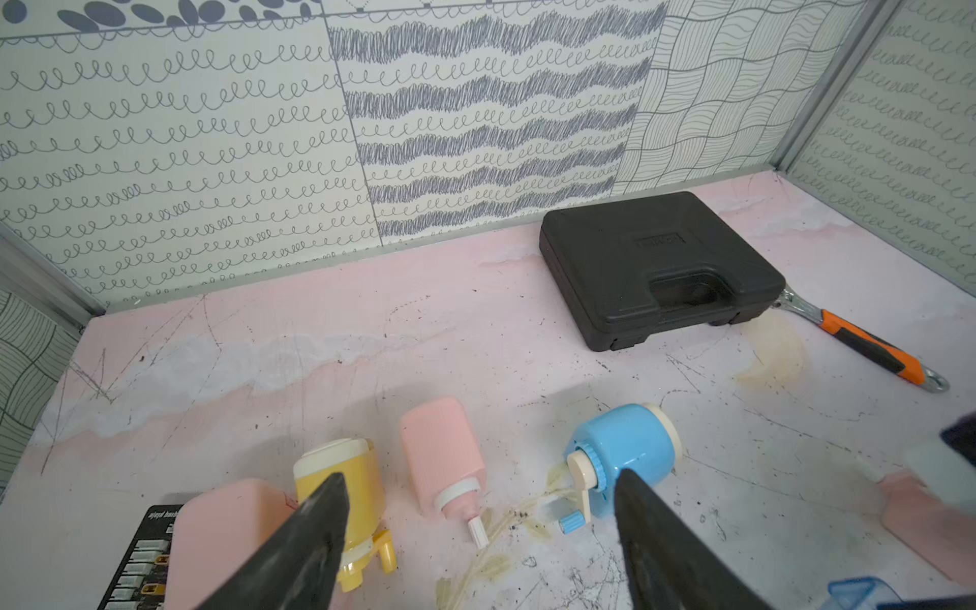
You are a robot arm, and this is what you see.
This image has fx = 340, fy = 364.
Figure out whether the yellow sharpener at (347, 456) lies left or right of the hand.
left
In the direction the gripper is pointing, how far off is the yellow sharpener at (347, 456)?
0.11 m
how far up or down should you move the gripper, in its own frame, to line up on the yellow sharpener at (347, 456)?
0.11 m down
